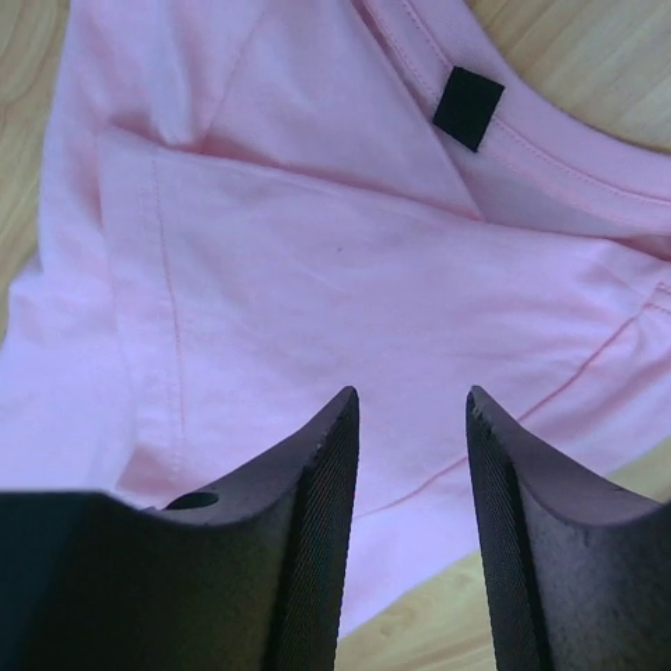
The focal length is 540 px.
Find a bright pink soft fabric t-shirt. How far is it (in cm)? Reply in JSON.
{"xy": [266, 234], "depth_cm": 19.5}
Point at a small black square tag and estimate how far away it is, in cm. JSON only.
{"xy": [471, 97], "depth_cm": 15.8}
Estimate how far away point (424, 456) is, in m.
0.24
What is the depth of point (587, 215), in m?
0.17
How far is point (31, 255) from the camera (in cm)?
21.7
